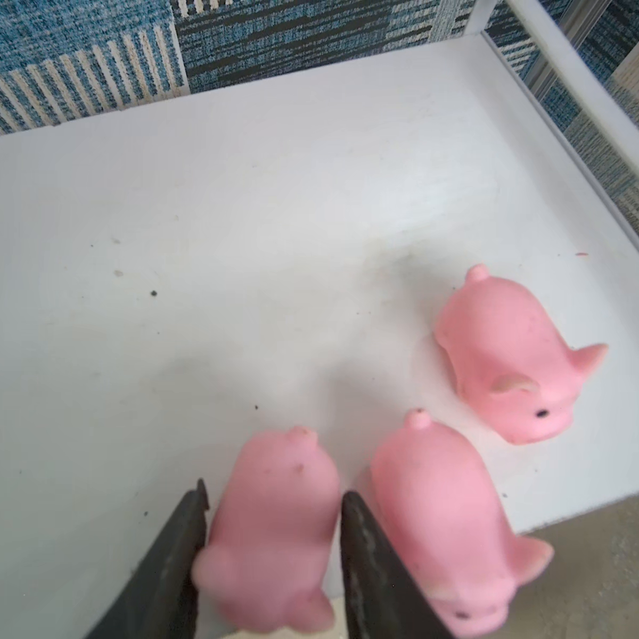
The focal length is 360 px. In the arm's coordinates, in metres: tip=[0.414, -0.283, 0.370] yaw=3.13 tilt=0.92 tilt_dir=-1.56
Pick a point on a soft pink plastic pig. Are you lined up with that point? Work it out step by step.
Soft pink plastic pig: at (260, 564)
Where the gripper would land if lowered vertically: (270, 515)
Gap right in the picture ≈ -0.002 m
Gap up in the picture ≈ -0.008 m
Picture right, in the arm's axes = (cos(yaw), sin(yaw)) = (cos(3.13), sin(3.13)) = (-1.000, 0.012)
Picture up, in the arm's axes = (-sin(yaw), cos(yaw)) = (-0.012, -1.000)
Move = gap right · picture right + gap up · picture up = -0.002 · (-1.000, 0.012) + (-0.008) · (-0.012, -1.000) = (0.002, 0.008) m
Goal = tip + move = (0.414, -0.283) + (0.002, 0.008) = (0.416, -0.275) m
Distance to move = √(0.002² + 0.008²) = 0.008 m
Lined up (within 0.02 m)? 0.008 < 0.02, so yes
